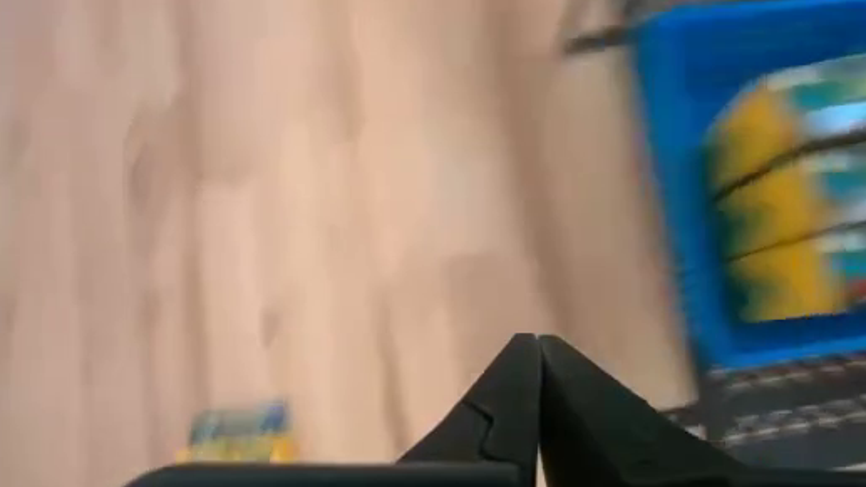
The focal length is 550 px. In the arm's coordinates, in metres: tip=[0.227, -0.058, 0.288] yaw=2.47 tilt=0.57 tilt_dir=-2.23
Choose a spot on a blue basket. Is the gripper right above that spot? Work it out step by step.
Blue basket: pixel (707, 47)
Going straight down, the gripper lands at: (511, 372)
Error right in the picture ≈ 0.088 m
Error up in the picture ≈ 0.147 m
Picture right, in the arm's axes = (cos(yaw), sin(yaw)) = (cos(2.47), sin(2.47)) = (-0.783, 0.622)
Picture up, in the arm's axes = (-sin(yaw), cos(yaw)) = (-0.622, -0.783)
Move = error right × picture right + error up × picture up = 0.088 × (-0.783, 0.622) + 0.147 × (-0.622, -0.783) = (-0.160, -0.060) m
Target = tip + move = (0.227, -0.058) + (-0.160, -0.060) = (0.067, -0.118) m
Distance to move = √((-0.160)² + (-0.060)²) = 0.171 m
Lined up (within 0.02 m)? 0.171 ≥ 0.02, so no
